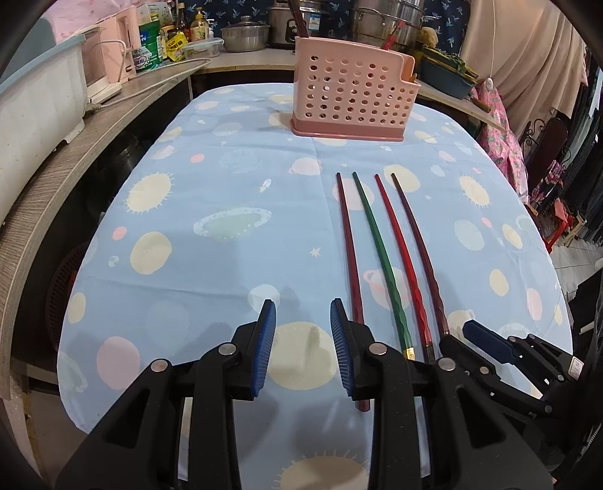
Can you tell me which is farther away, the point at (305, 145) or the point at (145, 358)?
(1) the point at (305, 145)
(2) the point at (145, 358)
1
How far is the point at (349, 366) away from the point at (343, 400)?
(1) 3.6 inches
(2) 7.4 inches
1
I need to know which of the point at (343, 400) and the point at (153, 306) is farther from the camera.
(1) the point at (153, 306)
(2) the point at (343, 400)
1
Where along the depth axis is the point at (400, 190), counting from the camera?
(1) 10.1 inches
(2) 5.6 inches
1
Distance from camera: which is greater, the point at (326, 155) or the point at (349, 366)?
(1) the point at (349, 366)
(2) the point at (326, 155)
2
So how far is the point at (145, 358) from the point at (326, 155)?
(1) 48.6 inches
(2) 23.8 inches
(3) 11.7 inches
3
